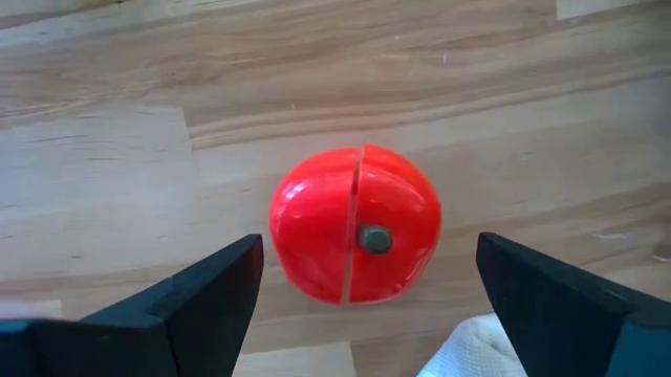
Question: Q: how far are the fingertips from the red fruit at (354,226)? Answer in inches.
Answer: 0.4 in

